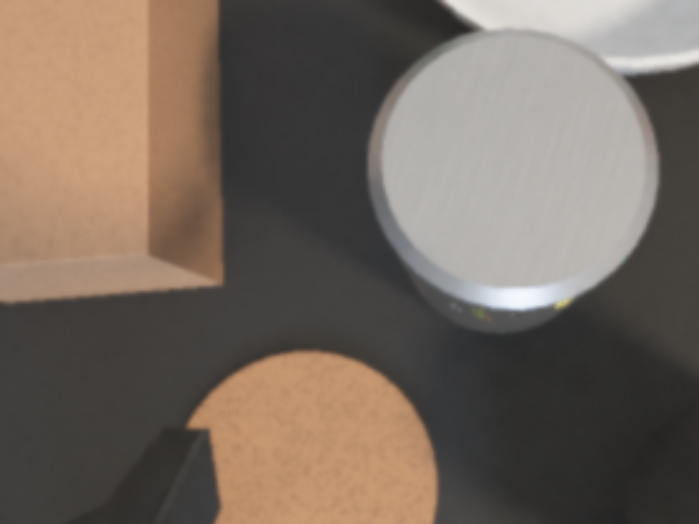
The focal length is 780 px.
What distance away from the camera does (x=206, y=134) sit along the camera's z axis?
0.995 feet

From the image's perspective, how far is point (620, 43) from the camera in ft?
0.934

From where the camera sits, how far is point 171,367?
0.309 metres

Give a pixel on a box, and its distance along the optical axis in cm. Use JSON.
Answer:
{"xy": [48, 99], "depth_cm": 25.3}

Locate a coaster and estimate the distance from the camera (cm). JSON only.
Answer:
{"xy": [314, 492], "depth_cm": 29.0}

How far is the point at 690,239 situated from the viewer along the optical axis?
0.936 feet

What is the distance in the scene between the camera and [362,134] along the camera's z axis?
0.312m

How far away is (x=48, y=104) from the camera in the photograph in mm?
252

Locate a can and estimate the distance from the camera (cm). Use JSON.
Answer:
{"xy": [512, 176], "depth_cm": 18.9}

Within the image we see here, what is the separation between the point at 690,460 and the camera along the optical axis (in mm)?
216

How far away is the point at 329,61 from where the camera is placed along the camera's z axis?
0.319 metres
